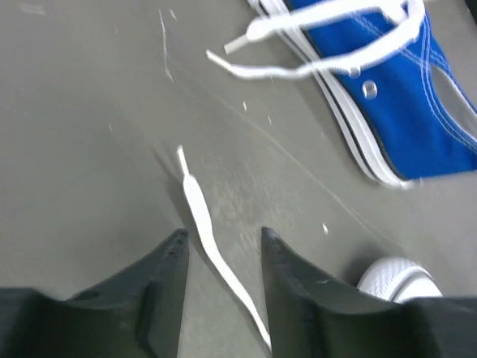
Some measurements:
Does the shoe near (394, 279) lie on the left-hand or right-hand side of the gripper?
It's right for the shoe near (394, 279).

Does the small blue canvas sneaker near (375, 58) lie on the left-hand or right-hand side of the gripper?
It's right for the small blue canvas sneaker near (375, 58).

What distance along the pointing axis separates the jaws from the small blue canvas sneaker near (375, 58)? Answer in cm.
Around 9.8 centimetres forward.

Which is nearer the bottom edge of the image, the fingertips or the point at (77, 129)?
The fingertips are nearer the bottom of the image than the point at (77, 129).

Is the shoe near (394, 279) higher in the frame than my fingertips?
No.

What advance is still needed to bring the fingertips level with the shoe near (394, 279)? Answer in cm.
1.3 centimetres in the pointing direction.

